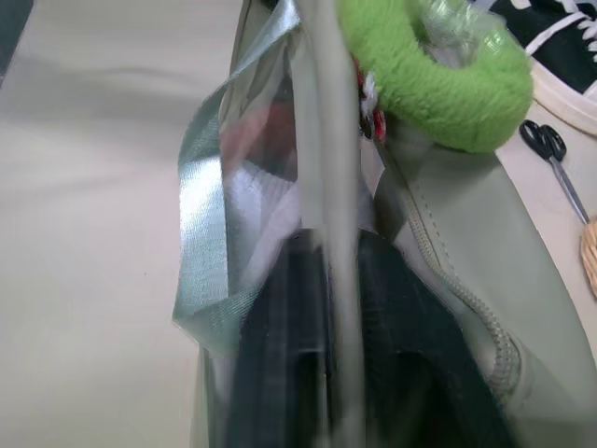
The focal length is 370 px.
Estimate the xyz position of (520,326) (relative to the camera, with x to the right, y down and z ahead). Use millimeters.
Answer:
(53, 24, 85)

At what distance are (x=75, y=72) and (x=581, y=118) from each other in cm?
61.0

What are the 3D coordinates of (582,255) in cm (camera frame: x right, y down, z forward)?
(26.9, 3.0, 33.8)

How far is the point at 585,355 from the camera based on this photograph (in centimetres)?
7.9

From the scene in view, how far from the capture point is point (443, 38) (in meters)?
0.097

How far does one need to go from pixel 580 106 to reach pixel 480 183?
1.724 feet

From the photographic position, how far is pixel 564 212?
395 millimetres

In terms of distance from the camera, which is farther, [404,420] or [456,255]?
[456,255]

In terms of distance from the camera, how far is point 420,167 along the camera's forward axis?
4.21 inches

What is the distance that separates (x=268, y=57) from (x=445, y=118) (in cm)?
8.4

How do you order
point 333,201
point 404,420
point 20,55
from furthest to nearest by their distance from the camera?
point 20,55 → point 333,201 → point 404,420

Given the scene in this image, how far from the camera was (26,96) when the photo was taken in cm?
28.5

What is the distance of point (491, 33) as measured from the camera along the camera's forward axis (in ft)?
0.318

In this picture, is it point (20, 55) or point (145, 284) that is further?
point (20, 55)

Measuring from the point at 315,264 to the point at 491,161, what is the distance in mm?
66

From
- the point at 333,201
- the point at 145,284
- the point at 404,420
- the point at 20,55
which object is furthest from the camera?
the point at 20,55

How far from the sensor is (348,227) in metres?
0.084

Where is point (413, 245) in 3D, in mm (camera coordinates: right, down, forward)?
(33, 6, 102)

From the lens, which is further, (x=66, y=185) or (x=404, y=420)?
(x=66, y=185)

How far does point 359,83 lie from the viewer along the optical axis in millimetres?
96

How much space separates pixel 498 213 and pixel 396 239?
0.029m

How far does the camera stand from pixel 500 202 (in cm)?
10.4

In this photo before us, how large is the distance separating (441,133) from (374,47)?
28 millimetres
